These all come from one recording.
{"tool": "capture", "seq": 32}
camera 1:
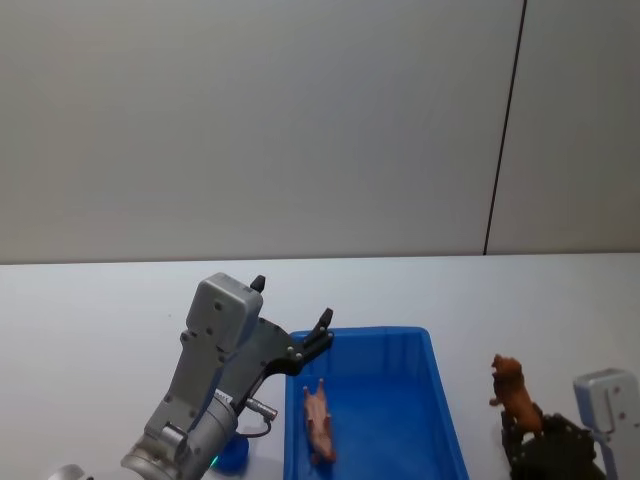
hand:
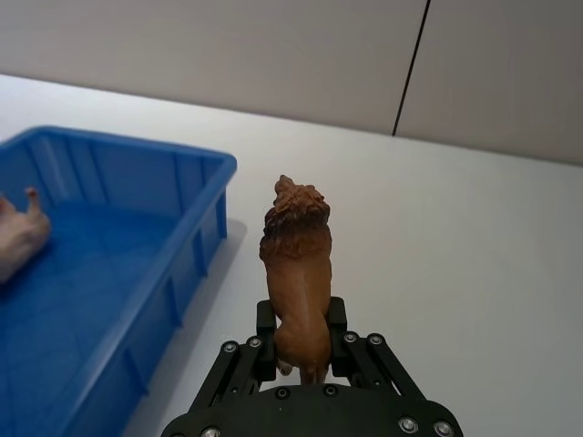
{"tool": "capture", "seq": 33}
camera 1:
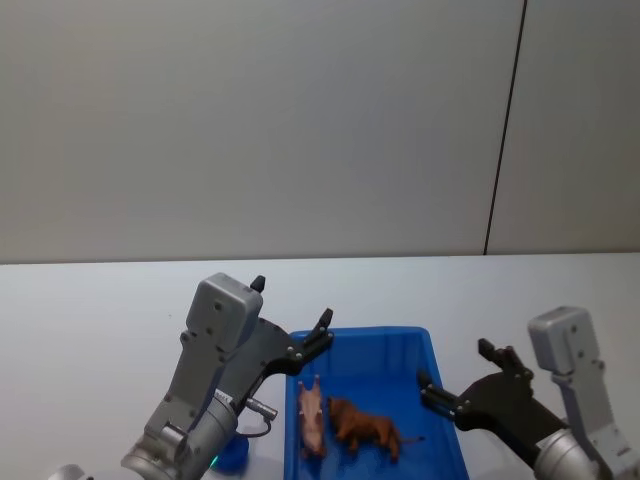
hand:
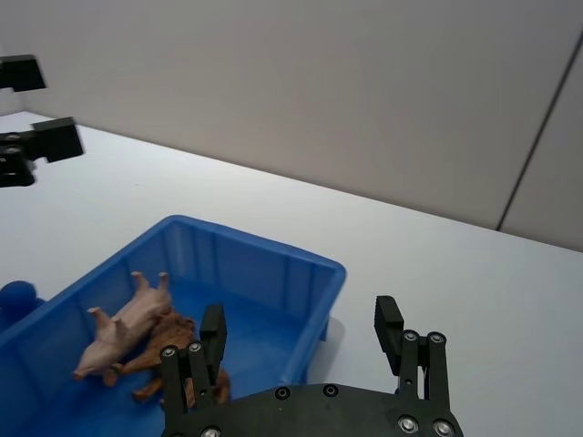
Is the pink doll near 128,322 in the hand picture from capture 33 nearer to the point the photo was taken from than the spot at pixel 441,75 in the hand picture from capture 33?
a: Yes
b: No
a

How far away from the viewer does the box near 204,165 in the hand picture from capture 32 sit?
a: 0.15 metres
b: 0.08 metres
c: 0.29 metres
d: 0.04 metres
c

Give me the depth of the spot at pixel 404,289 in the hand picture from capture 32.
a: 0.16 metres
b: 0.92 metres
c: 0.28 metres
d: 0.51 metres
c

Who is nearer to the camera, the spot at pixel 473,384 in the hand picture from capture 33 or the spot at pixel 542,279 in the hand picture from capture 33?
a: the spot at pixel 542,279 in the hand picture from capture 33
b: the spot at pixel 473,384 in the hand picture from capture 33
b

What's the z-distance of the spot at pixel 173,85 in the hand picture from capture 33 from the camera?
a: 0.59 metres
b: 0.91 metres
a

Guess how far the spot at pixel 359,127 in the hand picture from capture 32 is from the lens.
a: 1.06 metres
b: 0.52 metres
b

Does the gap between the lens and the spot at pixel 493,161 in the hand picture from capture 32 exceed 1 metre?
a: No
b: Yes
a

